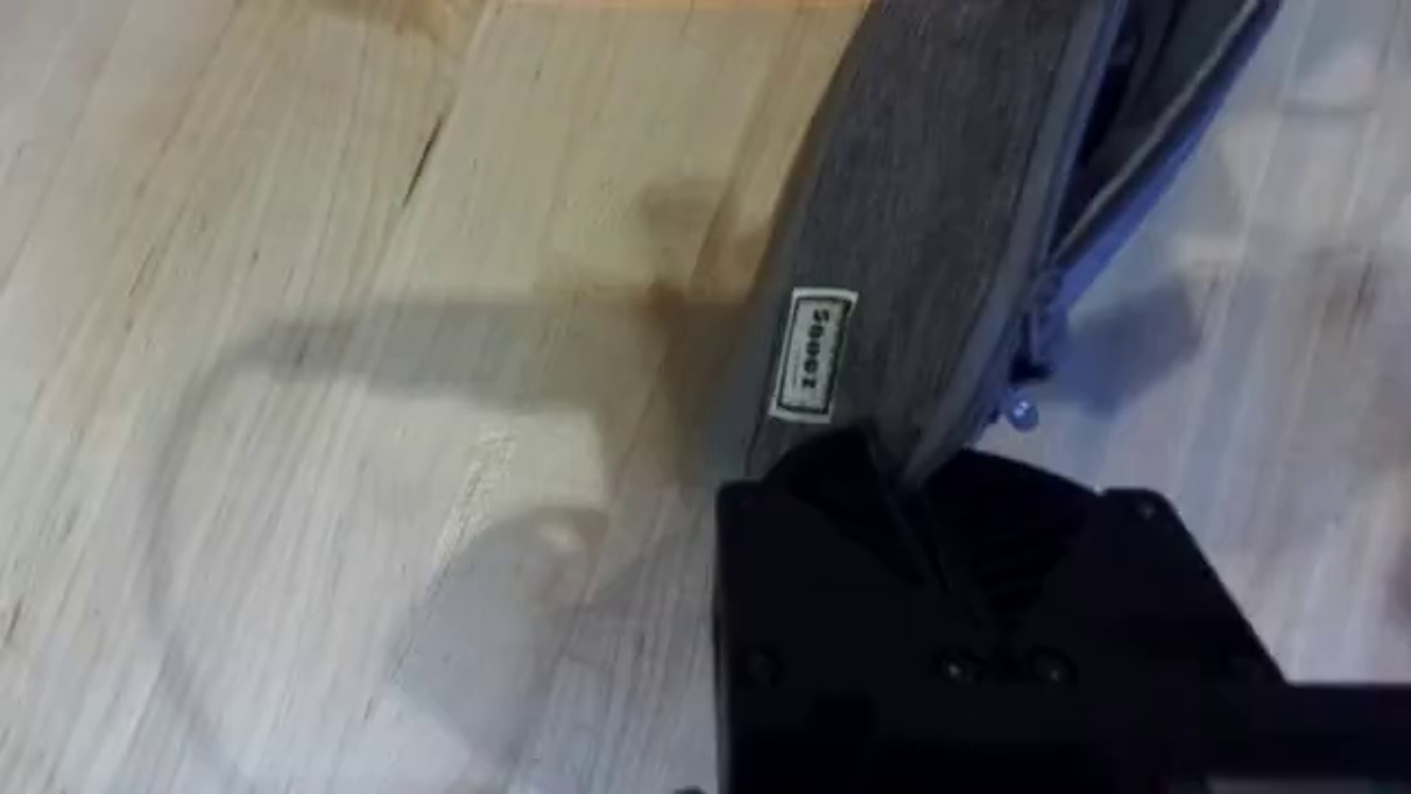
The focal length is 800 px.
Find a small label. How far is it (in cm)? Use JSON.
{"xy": [821, 351], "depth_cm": 20.0}
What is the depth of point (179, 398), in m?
0.232
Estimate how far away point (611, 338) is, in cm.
25.5
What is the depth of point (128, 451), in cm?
22.9
